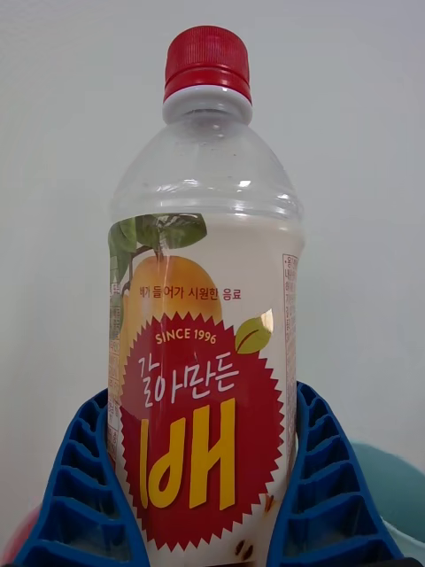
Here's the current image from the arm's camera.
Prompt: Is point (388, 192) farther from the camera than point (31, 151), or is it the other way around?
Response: point (388, 192)

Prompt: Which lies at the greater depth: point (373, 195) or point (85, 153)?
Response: point (373, 195)

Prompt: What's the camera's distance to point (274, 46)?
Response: 41.4 cm

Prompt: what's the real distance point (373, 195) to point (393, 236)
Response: 6.3 cm

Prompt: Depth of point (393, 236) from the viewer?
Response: 46.3 cm

